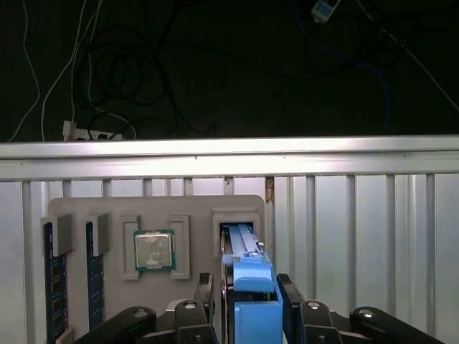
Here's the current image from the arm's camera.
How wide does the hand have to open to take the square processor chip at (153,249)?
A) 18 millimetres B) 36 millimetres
B
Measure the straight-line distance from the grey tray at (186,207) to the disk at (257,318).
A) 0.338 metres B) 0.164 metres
B
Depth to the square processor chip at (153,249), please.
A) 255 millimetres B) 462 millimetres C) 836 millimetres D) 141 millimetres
A
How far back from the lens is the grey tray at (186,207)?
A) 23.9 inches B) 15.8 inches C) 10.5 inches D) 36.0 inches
C
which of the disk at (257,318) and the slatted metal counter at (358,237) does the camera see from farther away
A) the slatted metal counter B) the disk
A
